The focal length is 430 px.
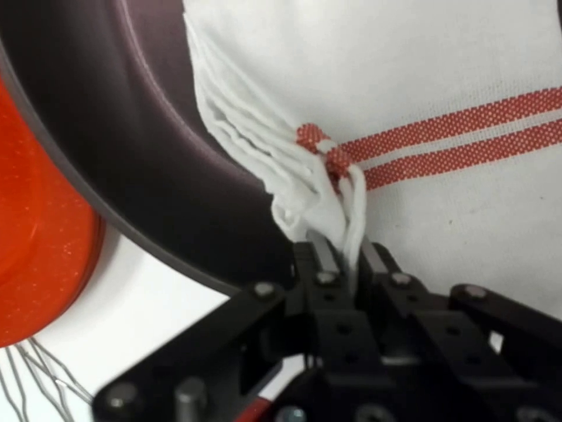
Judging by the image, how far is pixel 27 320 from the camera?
25.7cm

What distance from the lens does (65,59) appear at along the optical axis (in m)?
0.191

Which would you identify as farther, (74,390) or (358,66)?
(74,390)

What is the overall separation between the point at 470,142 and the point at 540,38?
0.046 meters

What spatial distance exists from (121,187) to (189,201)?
34mm

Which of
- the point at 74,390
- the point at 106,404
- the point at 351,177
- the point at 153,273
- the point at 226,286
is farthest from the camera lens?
the point at 74,390

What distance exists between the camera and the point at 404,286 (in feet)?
0.423

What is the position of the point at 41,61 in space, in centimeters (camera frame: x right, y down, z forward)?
(-10.4, -6.5, 18.1)

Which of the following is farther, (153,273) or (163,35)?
(153,273)

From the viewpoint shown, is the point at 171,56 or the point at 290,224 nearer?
the point at 290,224

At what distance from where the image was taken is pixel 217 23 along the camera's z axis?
0.569 feet

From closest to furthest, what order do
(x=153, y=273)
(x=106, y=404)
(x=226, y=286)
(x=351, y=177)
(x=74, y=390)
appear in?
(x=106, y=404) → (x=351, y=177) → (x=226, y=286) → (x=153, y=273) → (x=74, y=390)

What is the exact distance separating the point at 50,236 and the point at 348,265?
18.5 centimetres

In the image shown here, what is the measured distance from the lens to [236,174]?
22.8 cm

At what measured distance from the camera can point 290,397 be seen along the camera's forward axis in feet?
0.286

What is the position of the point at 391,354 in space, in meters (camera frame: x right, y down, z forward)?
(0.029, 0.038, 0.116)

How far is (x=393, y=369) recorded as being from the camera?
0.096m

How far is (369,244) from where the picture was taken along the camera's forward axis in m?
0.159

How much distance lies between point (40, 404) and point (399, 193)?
33.1cm

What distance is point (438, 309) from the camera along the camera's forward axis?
120mm

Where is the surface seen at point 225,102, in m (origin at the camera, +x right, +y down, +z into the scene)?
(-0.023, -0.044, 0.173)

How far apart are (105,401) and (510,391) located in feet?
0.243

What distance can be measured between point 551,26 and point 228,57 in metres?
0.127
